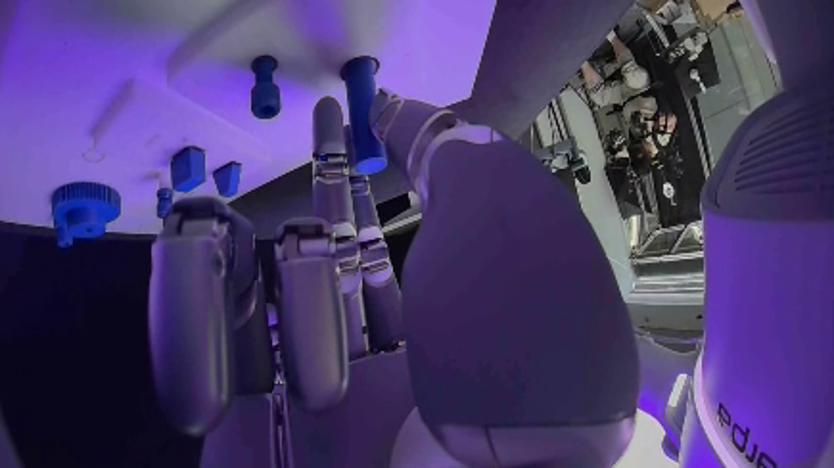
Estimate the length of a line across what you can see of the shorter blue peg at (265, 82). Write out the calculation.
Real size ~ 2.2 cm
Edge pixels: (265, 56), (265, 119)
Apparent size = 119 - 56 = 63 px
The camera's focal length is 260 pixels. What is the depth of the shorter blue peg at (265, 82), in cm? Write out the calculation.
Depth = focal length * real size / apparent size = 260 * 2.2 / 63 = 9.1 cm
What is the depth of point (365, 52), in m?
0.12
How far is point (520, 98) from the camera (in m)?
0.29
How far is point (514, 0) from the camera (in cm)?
13.4
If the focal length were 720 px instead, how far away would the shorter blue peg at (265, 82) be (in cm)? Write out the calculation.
Depth = focal length * real size / apparent size = 720 * 2.2 / 63 = 25.1 cm
